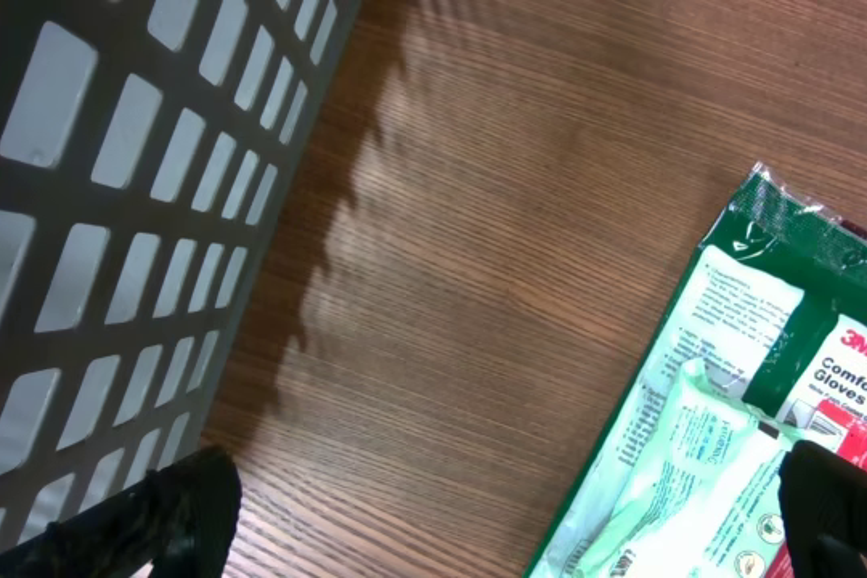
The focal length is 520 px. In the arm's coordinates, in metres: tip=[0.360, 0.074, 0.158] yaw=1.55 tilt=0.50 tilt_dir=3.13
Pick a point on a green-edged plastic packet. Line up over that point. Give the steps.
Green-edged plastic packet: pixel (824, 323)
Where the gripper would land: (509, 370)
Error right in the picture ≈ 0.154 m
Error up in the picture ≈ 0.025 m
Picture right, in the arm's axes = (cos(yaw), sin(yaw)) = (cos(1.55), sin(1.55)) = (0.021, 1.000)
Picture up, in the arm's axes = (-sin(yaw), cos(yaw)) = (-1.000, 0.021)
Move = error right · picture right + error up · picture up = 0.154 · (0.021, 1.000) + 0.025 · (-1.000, 0.021) = (-0.022, 0.155) m
New position = tip + move = (0.360, 0.074) + (-0.022, 0.155) = (0.338, 0.229) m
Distance to move = √((-0.022)² + 0.155²) = 0.157 m
Lined up before moving (within 0.02 m)? 0.157 ≥ 0.02, so no
